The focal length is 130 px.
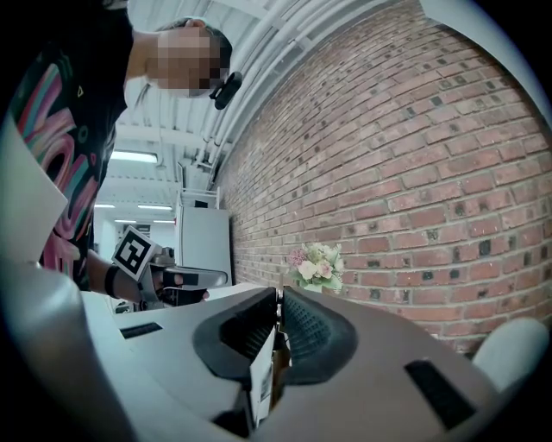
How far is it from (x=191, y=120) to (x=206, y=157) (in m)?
0.725

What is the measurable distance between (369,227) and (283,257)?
0.502 m

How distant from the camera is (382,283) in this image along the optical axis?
0.349 metres

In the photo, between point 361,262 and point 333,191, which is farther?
point 333,191

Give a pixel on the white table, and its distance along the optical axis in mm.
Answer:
(222,293), 684 mm

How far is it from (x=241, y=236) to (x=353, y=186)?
1.099 meters

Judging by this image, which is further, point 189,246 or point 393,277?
point 189,246

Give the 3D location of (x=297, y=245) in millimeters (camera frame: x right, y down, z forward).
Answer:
(101, 118, 674)

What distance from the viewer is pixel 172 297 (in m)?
0.178

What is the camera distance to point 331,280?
30.2 centimetres

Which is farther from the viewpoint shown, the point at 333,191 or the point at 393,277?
the point at 333,191

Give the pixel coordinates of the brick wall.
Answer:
(415, 173)

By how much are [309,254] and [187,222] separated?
1.309 meters

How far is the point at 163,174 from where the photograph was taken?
2559 mm

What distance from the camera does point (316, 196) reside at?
589mm

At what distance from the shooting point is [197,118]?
150.9cm

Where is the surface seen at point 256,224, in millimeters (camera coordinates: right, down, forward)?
(-180, 8, 1050)

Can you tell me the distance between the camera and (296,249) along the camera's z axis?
68.3 centimetres

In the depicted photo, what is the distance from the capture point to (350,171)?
18.09 inches
